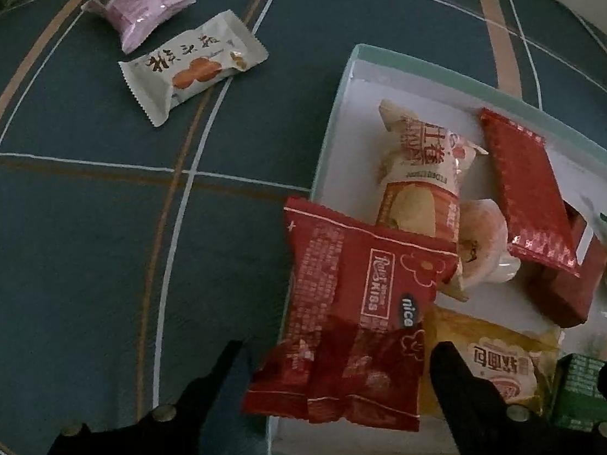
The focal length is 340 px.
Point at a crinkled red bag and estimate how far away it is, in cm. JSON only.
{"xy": [350, 355], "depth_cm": 11.0}
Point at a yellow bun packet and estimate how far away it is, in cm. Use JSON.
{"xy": [517, 362], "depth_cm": 12.7}
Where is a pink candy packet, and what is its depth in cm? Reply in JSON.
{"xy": [134, 5], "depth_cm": 15.6}
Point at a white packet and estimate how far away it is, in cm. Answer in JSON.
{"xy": [195, 59], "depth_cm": 16.7}
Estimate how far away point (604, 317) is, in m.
0.192
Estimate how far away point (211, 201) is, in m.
0.170
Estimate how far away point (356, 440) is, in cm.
15.7
